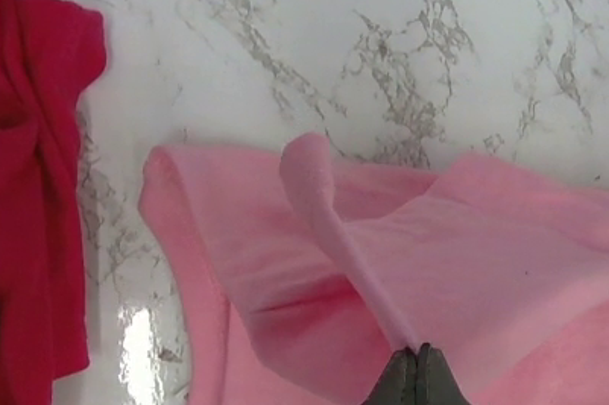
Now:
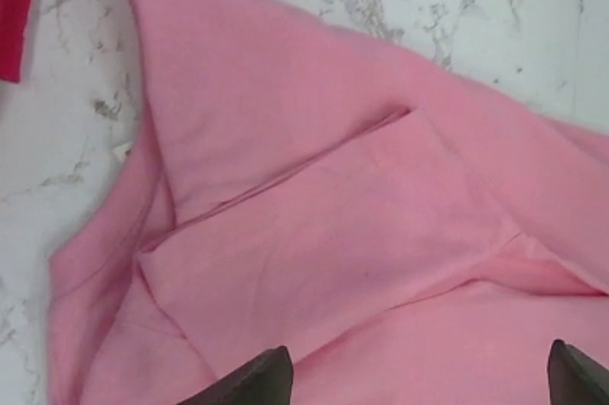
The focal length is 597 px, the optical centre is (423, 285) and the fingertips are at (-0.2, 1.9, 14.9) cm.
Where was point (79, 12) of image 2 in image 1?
[132, 270]
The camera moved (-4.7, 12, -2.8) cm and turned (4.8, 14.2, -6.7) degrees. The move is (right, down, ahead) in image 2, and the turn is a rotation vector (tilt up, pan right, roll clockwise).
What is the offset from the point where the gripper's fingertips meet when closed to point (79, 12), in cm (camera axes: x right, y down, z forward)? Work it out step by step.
In image 1: (132, 270)
Lens distortion: small
Without the rotation = (132, 270) rotated by (-4.8, -14.2, 6.7) degrees = (-79, 272)
Shift in y = 272 - 12 = 260 px
Pixels from centre = 272 - 285 = -13 px
Depth = (focal length · move down - pixels from centre · move ahead) / shift = (597 · 12 - (-13) · (-2.8)) / 260 = (7164 - 36.4) / 260 = 7127.6 / 260 = 27.4 cm
Right of the camera ≈ -16.0 cm
Down from the camera ≈ -12.7 cm
Offset = (right, down, depth) - fingertips = (-16.0, -12.7, 27.4) - (-0.2, 1.9, 14.9) = (-15.8, -14.6, 12.5) cm
Between the fingers? no
